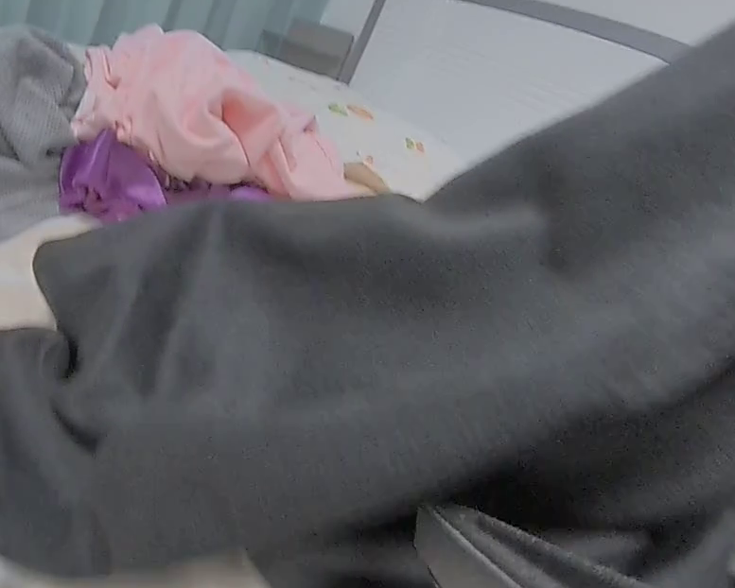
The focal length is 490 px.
What's the z-distance of the point at (13, 359) from the camera in centimeters?
It's 13.7 cm away.
How far back from the lens is the point at (332, 112) in centimeters?
Close to 76.3 cm.
What depth would a depth sensor at the camera report for the point at (492, 30) in centimeters?
Depth: 104.1 cm.
depth from camera for the point at (139, 115)
(in centimeters)
27.8 cm from the camera.
the depth at the point at (284, 41) in centimeters?
147.6 cm.
how far away is the point at (238, 175) from the camera in this shot
(in centimeters)
It's roughly 33.1 cm from the lens.
